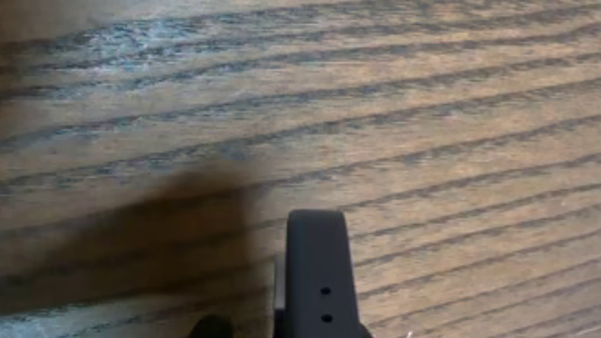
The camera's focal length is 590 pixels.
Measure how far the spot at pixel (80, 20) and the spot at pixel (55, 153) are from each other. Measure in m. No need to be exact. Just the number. 0.02
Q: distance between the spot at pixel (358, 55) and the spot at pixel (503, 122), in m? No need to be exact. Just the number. 0.04
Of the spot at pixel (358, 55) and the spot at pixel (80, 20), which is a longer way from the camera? spot at pixel (358, 55)
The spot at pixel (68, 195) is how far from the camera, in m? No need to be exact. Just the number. 0.09
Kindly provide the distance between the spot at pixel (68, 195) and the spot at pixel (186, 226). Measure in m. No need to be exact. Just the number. 0.02
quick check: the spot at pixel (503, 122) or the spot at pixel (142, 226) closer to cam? spot at pixel (142, 226)
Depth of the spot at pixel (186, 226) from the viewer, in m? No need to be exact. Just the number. 0.10
